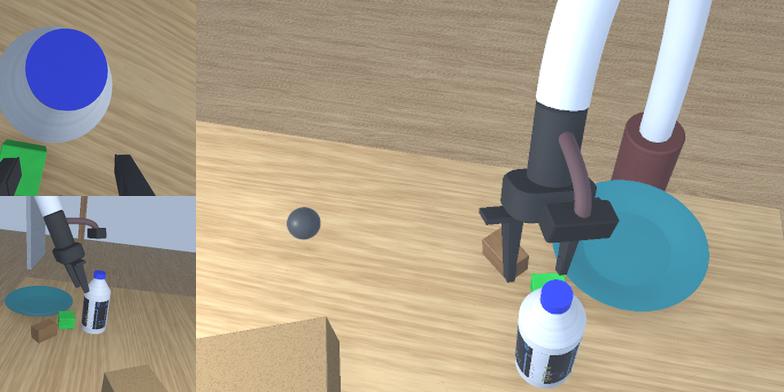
Which is the more distant of the bottle @ column 56, row 81 and the block @ column 28, row 164?
A) the bottle
B) the block

B) the block

which of the surface at column 90, row 15 and the surface at column 22, row 188 does the camera see from farther away
A) the surface at column 22, row 188
B) the surface at column 90, row 15

B) the surface at column 90, row 15

From where this photo was taken, how far away is the surface at column 98, row 194?
A) 245 mm
B) 172 mm

A) 245 mm

What distance separates the surface at column 100, row 4 from the camera?
A) 255 mm
B) 166 mm
C) 393 mm

A) 255 mm

